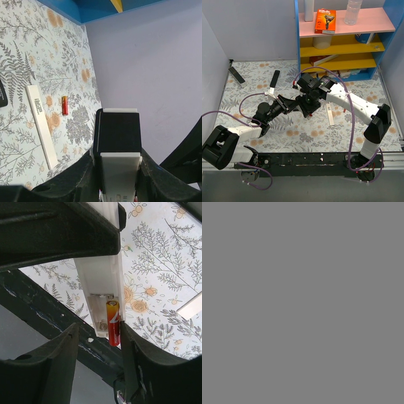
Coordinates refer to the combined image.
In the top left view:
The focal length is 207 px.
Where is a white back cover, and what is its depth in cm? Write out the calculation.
Location: (40, 126)
Opposite edges: (31, 85), (54, 167)
Size in the image = √((54 − 31)² + (167 − 85)²) = 85 px
Actual size ≈ 15.2 cm
Distance = focal length × actual size ÷ size in the image = 207 × 15.2 ÷ 85 = 37.0 cm
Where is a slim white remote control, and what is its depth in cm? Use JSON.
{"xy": [120, 179], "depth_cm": 11.4}
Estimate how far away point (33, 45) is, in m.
0.38
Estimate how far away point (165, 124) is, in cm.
75.0
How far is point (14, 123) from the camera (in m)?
0.30
